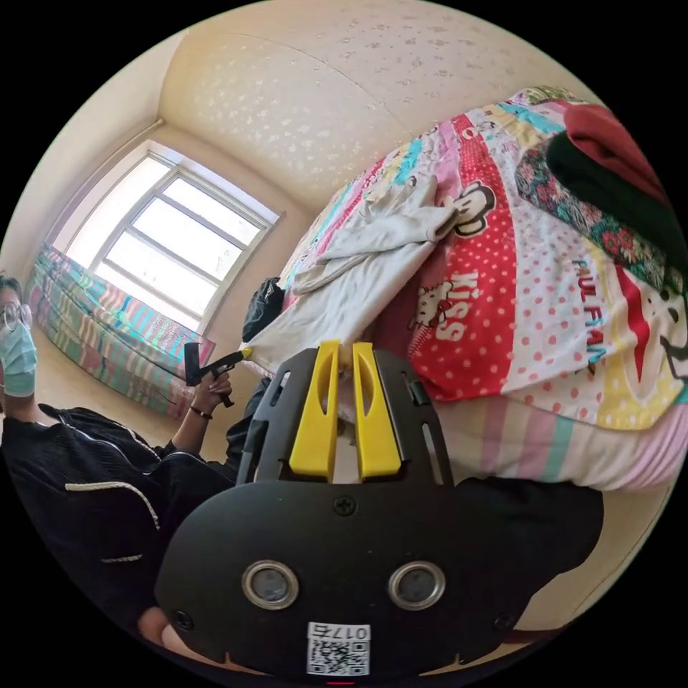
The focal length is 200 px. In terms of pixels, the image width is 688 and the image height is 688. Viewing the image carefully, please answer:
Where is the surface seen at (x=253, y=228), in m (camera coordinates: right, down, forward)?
(-0.964, -1.306, 1.764)

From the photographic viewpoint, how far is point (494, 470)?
0.14 m

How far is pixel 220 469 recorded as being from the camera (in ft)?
1.32

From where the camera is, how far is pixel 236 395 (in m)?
1.62

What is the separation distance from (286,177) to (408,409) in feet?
7.49

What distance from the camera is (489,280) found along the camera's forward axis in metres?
0.20

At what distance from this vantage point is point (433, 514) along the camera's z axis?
0.134 feet

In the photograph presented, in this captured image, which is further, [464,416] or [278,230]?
[278,230]

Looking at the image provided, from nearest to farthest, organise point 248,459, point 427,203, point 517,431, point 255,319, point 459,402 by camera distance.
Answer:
1. point 248,459
2. point 517,431
3. point 459,402
4. point 427,203
5. point 255,319

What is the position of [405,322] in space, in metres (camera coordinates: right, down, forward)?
(0.088, -0.043, 0.278)

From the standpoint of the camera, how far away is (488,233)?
0.23 meters

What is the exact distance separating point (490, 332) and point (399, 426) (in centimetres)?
17.6

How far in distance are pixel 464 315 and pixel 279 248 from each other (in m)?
1.91

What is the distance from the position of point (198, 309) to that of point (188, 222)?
90.8 cm

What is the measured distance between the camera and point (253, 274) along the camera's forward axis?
158.6cm

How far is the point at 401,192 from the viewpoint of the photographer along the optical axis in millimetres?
523

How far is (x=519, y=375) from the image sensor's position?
0.460ft

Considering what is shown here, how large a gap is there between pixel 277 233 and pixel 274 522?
2.11 metres

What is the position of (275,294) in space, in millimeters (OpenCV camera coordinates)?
(-314, -264, 863)

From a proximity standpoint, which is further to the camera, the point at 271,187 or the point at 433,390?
the point at 271,187

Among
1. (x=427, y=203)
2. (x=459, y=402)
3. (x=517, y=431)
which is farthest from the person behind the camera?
(x=427, y=203)

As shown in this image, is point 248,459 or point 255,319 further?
point 255,319

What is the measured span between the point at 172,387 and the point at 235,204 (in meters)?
1.80
